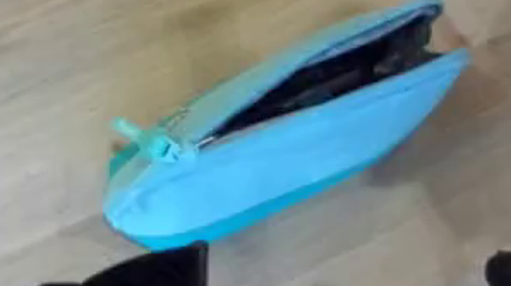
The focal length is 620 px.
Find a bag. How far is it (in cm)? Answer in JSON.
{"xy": [294, 125], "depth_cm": 32.3}
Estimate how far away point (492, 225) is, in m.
0.432
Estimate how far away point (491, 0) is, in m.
0.469
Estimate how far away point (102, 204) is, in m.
0.394
